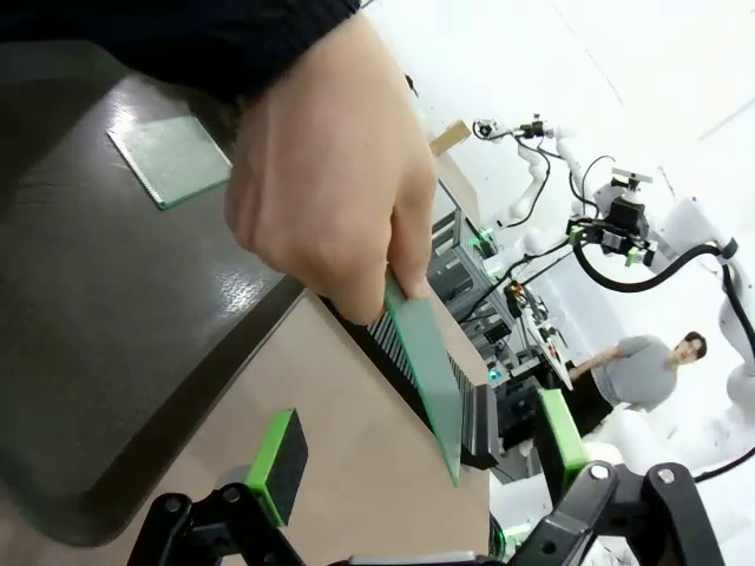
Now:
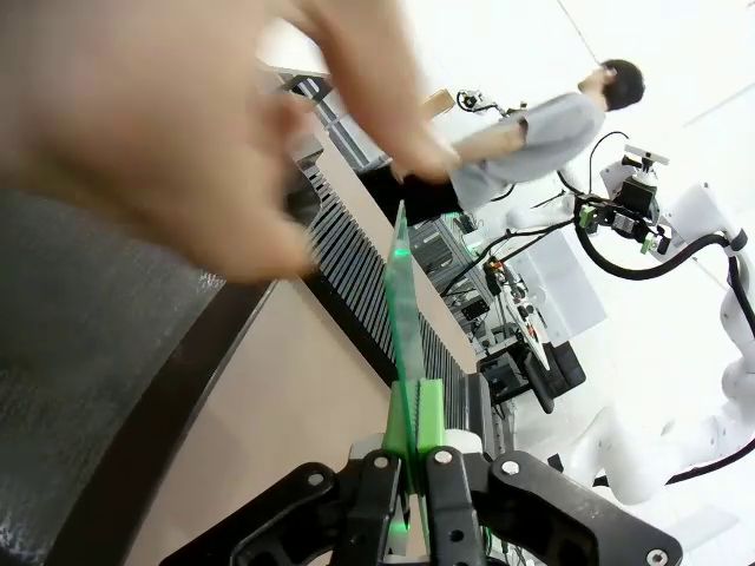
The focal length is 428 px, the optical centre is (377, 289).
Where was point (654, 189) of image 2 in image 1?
[641, 206]
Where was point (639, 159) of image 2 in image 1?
[626, 180]
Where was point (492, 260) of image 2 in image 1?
[513, 283]
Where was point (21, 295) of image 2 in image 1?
[98, 307]
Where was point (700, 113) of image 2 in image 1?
[712, 126]
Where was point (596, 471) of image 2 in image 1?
hidden
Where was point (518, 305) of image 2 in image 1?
[539, 327]
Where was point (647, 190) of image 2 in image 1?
[633, 208]
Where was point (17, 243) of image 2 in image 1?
[92, 268]
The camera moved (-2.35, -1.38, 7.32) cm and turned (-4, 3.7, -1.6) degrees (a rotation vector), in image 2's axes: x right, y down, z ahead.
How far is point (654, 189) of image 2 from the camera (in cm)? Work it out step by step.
Same point in image 1: (641, 206)
Lens distortion: too large to triangulate
Depth: about 54.9 cm
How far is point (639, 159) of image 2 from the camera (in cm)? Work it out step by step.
Same point in image 1: (626, 180)
Lens distortion: too large to triangulate
Depth: about 55.1 cm
